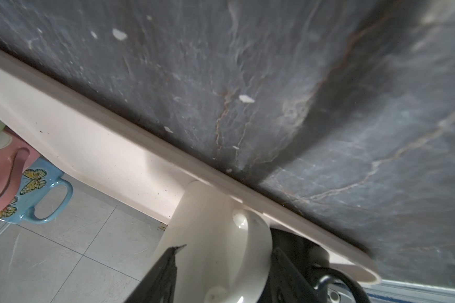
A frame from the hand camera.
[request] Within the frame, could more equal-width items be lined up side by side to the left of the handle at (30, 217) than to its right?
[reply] No.
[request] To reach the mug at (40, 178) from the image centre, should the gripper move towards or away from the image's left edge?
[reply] Towards.
